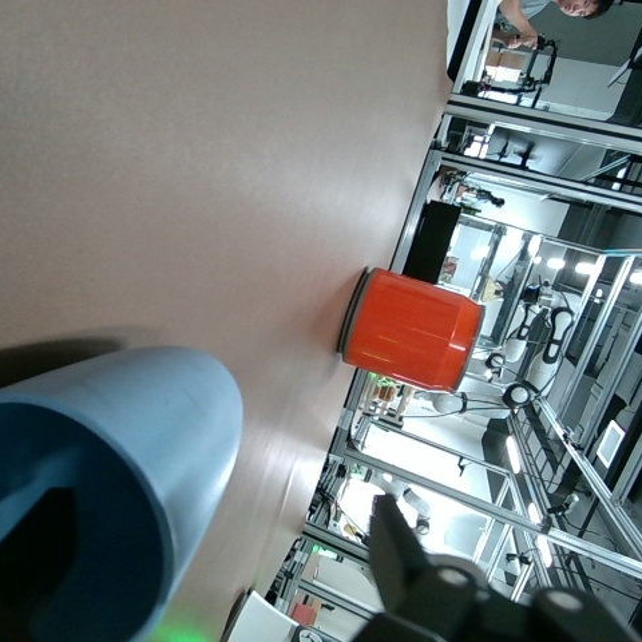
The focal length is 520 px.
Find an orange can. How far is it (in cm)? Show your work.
Pixel: (409, 331)
Edge pixels: (349, 310), (471, 351)
Apparent size = √((471 - 349)² + (351 - 310)²) = 129 px
True size ≈ 20.0 cm
Distance = focal length × true size / apparent size = 520 × 20.0 / 129 = 80.6 cm
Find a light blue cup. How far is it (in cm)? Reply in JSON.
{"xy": [134, 428], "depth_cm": 13.6}
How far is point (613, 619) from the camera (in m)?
0.095
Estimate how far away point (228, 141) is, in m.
0.259
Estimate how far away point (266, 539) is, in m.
0.882
